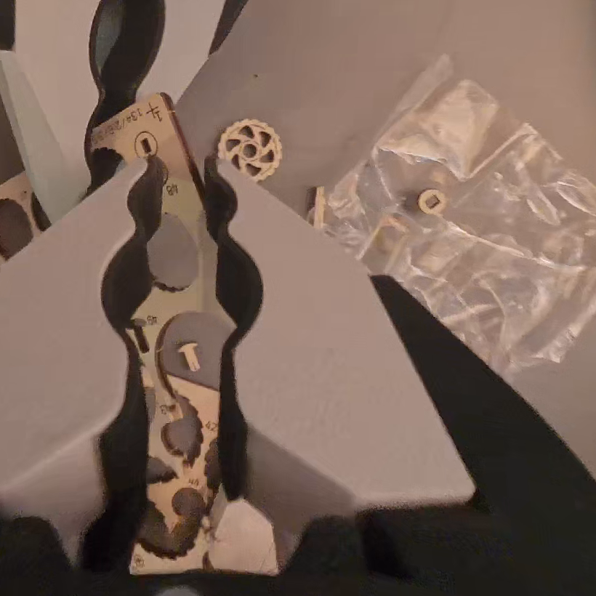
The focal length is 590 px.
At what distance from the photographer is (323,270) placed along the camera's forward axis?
9.9 centimetres

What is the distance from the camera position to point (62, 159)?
140 mm

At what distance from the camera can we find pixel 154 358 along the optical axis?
186mm

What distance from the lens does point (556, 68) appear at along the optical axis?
8.24 inches

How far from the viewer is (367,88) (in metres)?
0.200

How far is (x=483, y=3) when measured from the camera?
0.663 feet

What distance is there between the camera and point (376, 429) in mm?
76

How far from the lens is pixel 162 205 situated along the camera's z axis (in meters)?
0.147
